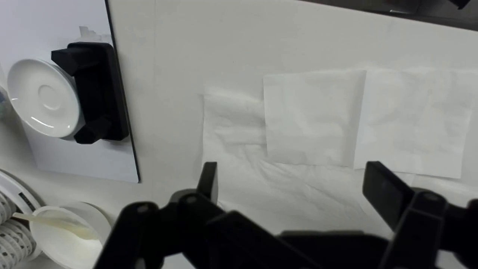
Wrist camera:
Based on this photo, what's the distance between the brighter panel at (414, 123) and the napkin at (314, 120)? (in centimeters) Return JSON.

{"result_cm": 11.3}

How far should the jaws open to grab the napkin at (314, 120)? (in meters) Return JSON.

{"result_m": 0.115}

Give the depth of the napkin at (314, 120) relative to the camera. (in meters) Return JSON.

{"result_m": 0.346}

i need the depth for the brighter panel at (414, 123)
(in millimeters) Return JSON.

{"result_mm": 321}

